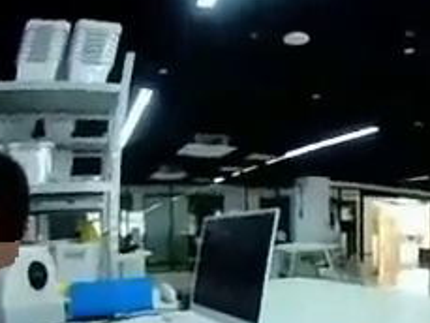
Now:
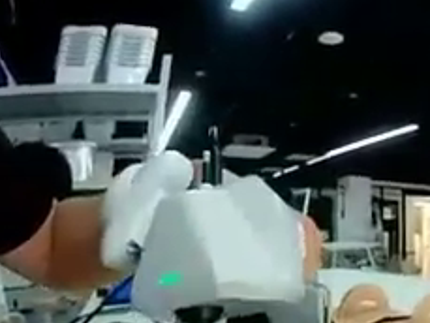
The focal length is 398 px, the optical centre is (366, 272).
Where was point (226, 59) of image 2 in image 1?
[189, 57]
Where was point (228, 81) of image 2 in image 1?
[190, 80]
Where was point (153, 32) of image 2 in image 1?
[116, 29]
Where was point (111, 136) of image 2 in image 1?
[71, 134]
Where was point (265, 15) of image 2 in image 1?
[232, 14]
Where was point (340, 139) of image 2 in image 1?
[301, 140]
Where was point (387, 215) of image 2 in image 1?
[345, 215]
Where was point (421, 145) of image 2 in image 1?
[382, 147]
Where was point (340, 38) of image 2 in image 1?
[306, 39]
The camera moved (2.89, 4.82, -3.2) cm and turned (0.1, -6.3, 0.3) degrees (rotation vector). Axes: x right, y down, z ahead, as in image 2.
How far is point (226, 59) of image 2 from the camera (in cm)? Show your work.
Match in image 1: (189, 57)
Lens distortion: too large to triangulate
Estimated depth ≈ 320.0 cm
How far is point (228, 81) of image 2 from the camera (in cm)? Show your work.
Match in image 1: (190, 80)
Lens distortion: too large to triangulate
Estimated depth ≈ 367.4 cm
